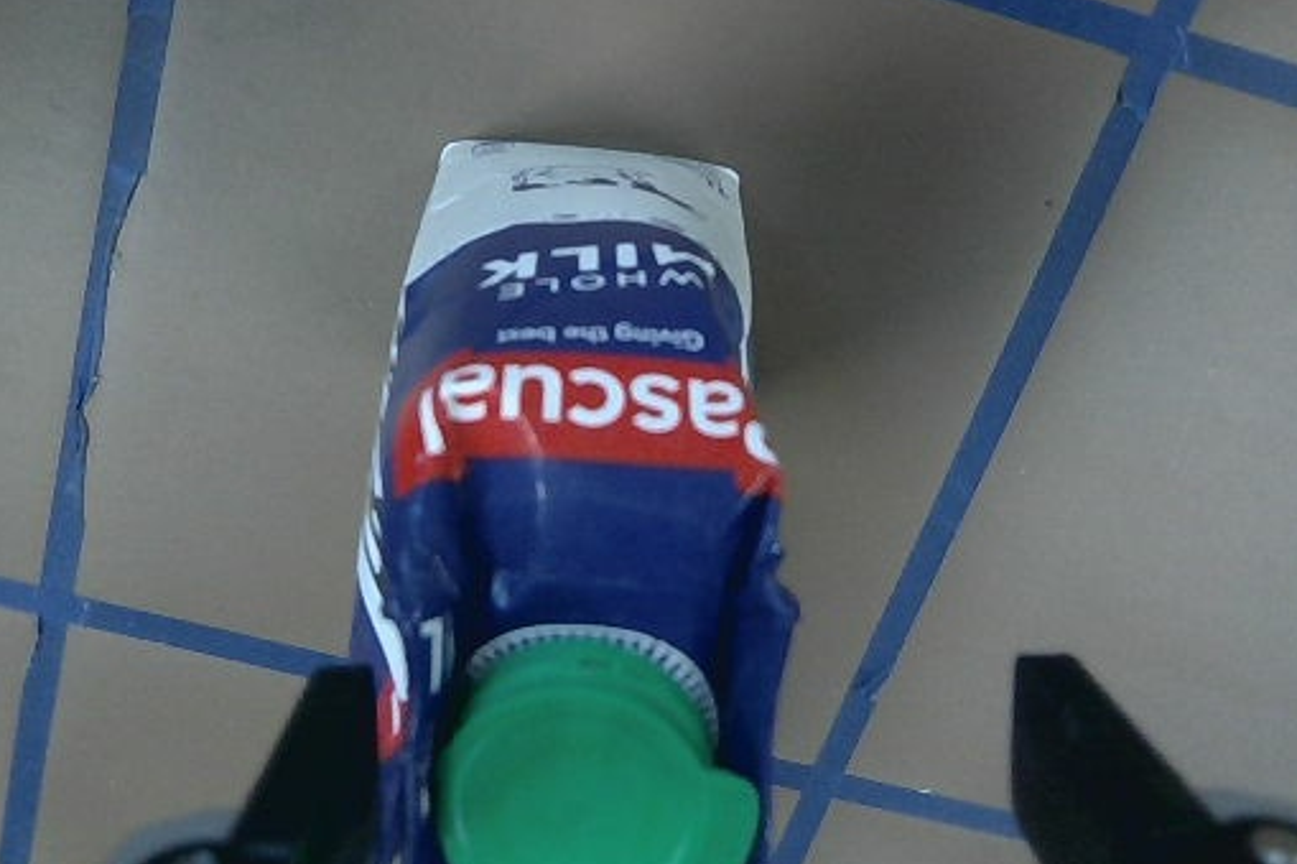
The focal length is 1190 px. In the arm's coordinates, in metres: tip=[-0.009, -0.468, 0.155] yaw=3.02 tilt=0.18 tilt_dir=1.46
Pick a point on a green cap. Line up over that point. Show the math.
Green cap: at (577, 773)
Spot straight below the gripper: (688, 696)
Error right in the picture: about -0.015 m
Error up in the picture: about 0.013 m (as if seen from straight overhead; perspective puts the point's pixel below the landing spot)
Picture right, in the arm's axes = (cos(yaw), sin(yaw)) = (cos(3.02), sin(3.02)) = (-0.993, 0.121)
Picture up, in the arm's axes = (-sin(yaw), cos(yaw)) = (-0.121, -0.993)
Move = error right * picture right + error up * picture up = -0.015 * (-0.993, 0.121) + 0.013 * (-0.121, -0.993) = (0.013, -0.015) m
New position = tip + move = (-0.009, -0.468) + (0.013, -0.015) = (0.004, -0.483) m
Distance to move = sqrt(0.013^2 + (-0.015)^2) = 0.01985 m
Lined up to begin with (within 0.02 m)? 0.01985 < 0.02, so yes
